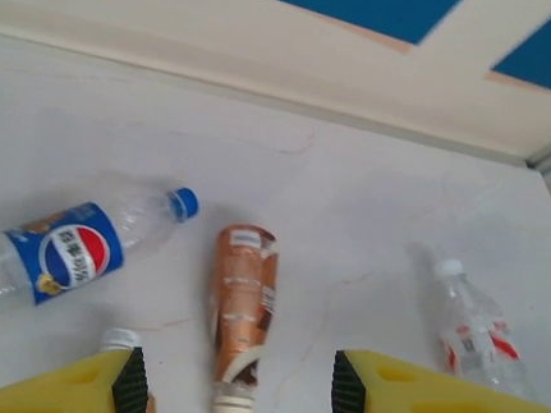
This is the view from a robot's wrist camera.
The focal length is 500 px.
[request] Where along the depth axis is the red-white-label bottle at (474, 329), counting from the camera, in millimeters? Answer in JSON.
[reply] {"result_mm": 538}
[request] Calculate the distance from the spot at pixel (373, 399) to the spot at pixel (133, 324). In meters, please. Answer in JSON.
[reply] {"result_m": 0.383}
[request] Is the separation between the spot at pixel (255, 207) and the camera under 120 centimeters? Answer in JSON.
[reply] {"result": true}
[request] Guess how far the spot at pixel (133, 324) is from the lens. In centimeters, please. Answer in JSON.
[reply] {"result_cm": 42.3}
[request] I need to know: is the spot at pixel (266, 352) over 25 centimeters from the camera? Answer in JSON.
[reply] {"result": true}
